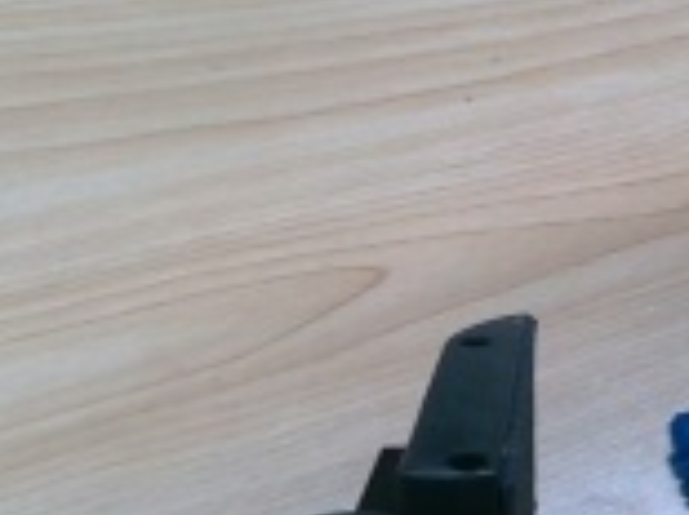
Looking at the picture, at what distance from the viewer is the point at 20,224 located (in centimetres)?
19.5

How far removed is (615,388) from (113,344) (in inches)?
3.39

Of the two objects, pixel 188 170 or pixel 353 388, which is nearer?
pixel 353 388

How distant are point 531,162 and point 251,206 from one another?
5.9 cm

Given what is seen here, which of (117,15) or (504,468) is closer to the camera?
(504,468)

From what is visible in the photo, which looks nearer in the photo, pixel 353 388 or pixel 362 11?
pixel 353 388

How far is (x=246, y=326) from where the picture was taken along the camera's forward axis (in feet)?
0.580

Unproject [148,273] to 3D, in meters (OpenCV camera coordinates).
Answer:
(-0.034, 0.003, 0.186)

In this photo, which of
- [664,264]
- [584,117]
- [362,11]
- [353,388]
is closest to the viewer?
[353,388]

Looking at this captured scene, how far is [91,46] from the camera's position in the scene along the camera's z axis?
0.234 meters

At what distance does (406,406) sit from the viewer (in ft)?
0.537

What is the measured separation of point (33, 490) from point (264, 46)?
4.71 inches

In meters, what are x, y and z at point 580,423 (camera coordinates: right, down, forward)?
(0.040, 0.028, 0.160)

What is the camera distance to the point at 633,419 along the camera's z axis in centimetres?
16.0

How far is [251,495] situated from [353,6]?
138mm

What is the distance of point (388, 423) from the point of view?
16.1cm

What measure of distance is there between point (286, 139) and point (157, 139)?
0.025 m

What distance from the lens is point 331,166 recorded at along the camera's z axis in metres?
0.207

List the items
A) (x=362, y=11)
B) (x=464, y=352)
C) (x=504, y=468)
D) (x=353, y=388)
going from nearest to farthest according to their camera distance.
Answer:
(x=504, y=468) → (x=464, y=352) → (x=353, y=388) → (x=362, y=11)

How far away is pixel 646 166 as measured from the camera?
208 mm

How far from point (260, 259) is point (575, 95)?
0.088 meters

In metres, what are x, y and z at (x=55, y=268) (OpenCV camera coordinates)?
(-0.049, 0.003, 0.187)

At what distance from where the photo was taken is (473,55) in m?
0.236
